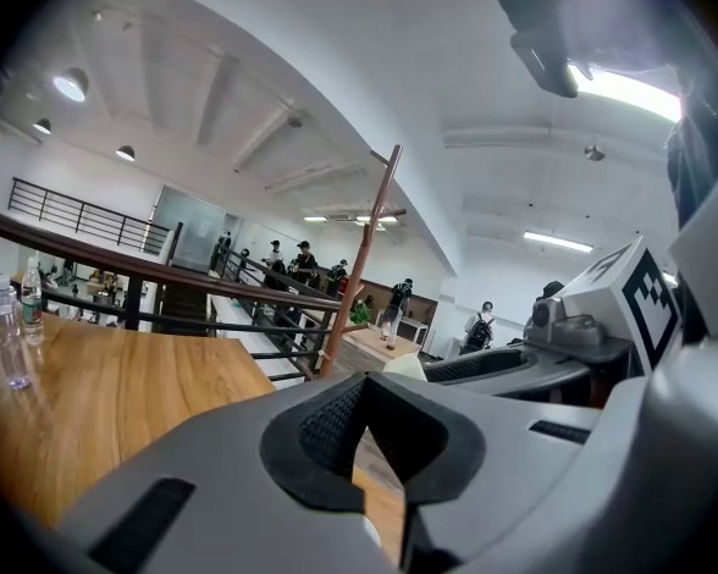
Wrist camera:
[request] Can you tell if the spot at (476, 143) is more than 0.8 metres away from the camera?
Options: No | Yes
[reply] Yes
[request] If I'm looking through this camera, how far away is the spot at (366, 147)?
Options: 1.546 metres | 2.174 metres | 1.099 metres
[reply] 1.099 metres
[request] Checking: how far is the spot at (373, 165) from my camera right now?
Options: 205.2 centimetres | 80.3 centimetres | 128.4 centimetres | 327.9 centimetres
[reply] 128.4 centimetres
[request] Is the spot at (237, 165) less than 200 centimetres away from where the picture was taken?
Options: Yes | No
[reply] No
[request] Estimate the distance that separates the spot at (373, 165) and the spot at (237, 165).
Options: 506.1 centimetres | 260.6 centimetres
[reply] 506.1 centimetres
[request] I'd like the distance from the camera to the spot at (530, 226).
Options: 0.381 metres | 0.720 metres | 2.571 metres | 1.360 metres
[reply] 2.571 metres
